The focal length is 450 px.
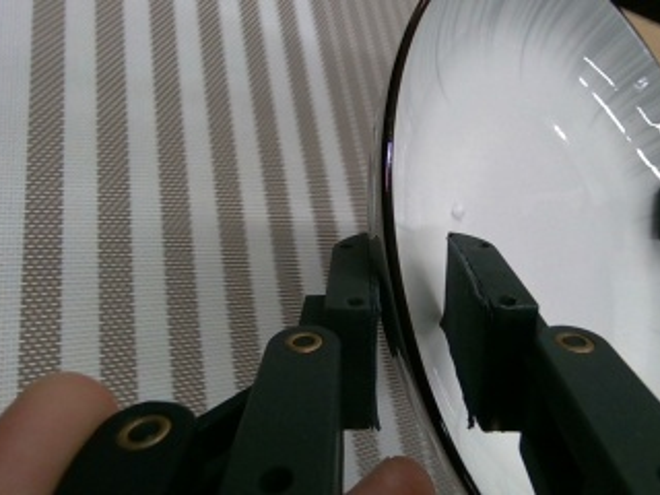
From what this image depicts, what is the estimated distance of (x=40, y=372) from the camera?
5.97 inches

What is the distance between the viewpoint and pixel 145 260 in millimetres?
178

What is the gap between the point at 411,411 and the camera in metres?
0.202

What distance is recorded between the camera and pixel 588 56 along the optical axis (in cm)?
17.3

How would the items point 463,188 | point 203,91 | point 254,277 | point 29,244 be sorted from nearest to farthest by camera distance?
point 463,188
point 29,244
point 254,277
point 203,91

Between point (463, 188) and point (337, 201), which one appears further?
point (337, 201)

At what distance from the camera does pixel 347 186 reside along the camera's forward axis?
0.756ft

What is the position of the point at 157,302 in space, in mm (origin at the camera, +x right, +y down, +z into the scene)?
(-65, 21, 175)

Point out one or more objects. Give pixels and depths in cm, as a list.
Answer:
- plate [533,155]: 16.7 cm

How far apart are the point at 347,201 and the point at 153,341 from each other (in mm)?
110

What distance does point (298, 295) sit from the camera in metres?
0.198

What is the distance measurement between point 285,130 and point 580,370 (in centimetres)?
19.2

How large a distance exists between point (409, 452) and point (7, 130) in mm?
205

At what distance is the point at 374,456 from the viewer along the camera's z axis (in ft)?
0.617

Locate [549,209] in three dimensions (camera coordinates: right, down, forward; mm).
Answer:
(86, -15, 167)

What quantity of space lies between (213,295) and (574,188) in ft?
0.501

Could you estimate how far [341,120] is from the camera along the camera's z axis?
0.804ft
